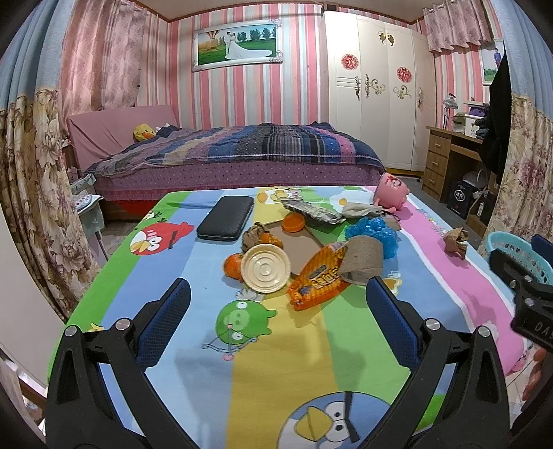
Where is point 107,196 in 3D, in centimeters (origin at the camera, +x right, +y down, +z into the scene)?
(-127.6, -20.4, 125.0)

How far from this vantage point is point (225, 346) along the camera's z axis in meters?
0.192

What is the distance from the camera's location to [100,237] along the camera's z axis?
0.802m

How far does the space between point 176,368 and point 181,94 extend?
3.484m

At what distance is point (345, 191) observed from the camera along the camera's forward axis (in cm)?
52.5

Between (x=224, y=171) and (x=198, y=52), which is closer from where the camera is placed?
(x=224, y=171)

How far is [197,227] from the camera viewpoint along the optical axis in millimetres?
372

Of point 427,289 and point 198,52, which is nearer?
point 427,289

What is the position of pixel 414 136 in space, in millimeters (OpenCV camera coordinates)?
(1802, -1135, 2215)

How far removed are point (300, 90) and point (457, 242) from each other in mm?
3001

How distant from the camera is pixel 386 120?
2.168 m

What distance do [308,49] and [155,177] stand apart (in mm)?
2698

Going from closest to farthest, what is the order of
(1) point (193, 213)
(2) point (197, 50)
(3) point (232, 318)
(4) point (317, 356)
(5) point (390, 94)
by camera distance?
(4) point (317, 356)
(3) point (232, 318)
(1) point (193, 213)
(5) point (390, 94)
(2) point (197, 50)

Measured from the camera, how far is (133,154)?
1329 millimetres

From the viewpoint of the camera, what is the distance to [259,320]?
22.3cm

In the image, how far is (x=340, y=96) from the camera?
2088mm

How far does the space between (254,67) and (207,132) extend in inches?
50.17

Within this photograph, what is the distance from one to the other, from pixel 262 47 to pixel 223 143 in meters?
2.232

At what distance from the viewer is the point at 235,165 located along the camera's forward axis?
3.818 ft

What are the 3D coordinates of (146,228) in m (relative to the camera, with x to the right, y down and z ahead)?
(-0.277, 0.011, 0.400)

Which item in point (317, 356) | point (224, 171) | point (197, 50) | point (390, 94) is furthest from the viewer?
point (197, 50)

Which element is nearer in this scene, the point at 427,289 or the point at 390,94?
the point at 427,289

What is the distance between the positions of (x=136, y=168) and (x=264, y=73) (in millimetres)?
2302
